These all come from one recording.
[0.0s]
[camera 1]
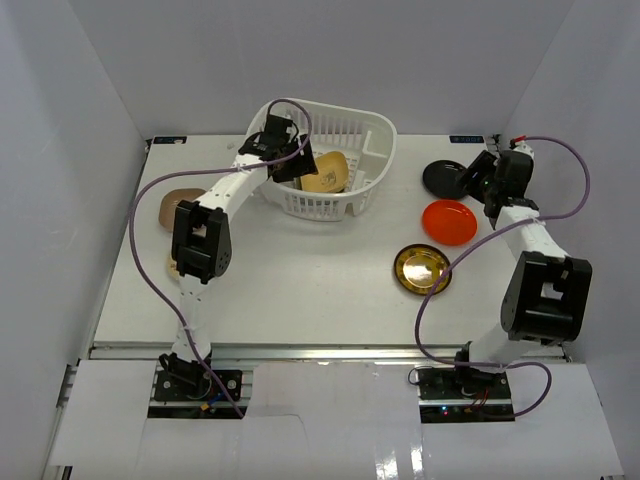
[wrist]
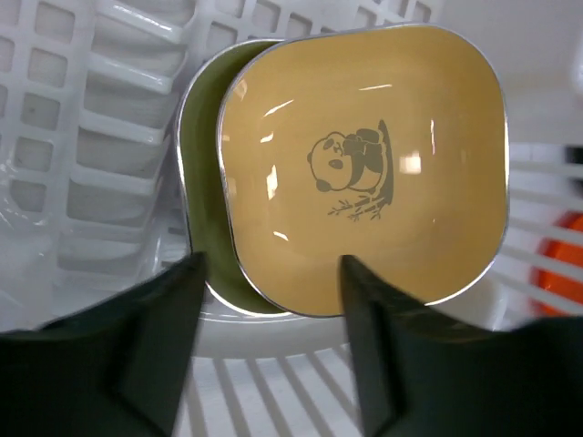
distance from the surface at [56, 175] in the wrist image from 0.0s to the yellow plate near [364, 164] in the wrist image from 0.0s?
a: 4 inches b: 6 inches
b
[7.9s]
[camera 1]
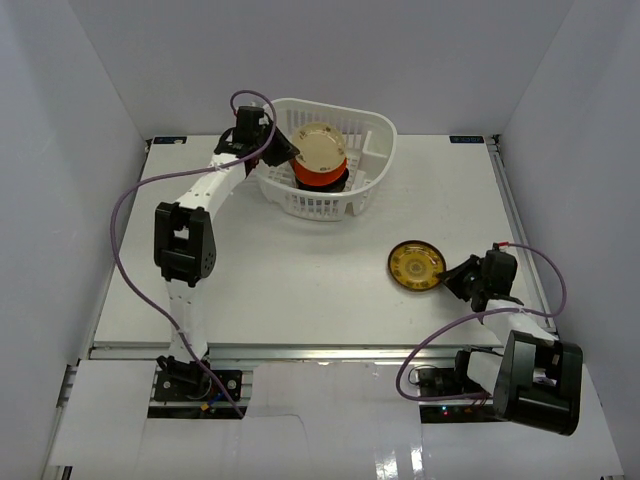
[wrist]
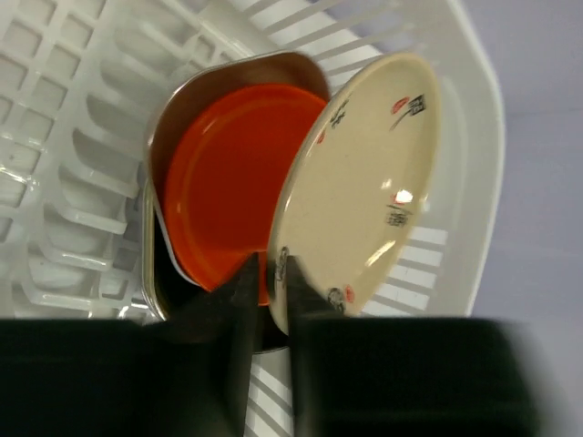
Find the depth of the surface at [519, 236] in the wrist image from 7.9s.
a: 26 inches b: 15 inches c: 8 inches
a
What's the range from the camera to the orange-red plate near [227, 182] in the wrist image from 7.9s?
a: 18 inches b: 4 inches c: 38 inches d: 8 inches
d
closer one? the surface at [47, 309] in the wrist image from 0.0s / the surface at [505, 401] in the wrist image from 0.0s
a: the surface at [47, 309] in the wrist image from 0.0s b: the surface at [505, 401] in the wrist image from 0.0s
b
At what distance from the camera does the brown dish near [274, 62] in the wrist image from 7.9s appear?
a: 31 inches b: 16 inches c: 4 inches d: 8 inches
d
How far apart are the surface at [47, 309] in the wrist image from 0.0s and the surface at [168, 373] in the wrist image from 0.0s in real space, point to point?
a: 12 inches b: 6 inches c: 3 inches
b
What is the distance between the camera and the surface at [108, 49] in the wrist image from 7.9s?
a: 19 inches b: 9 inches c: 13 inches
b
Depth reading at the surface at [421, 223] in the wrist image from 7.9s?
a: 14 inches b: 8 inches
a
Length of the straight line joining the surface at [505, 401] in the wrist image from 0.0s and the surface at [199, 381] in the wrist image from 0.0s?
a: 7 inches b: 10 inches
a
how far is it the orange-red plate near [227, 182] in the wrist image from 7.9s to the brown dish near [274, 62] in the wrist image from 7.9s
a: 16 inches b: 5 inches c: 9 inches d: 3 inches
d
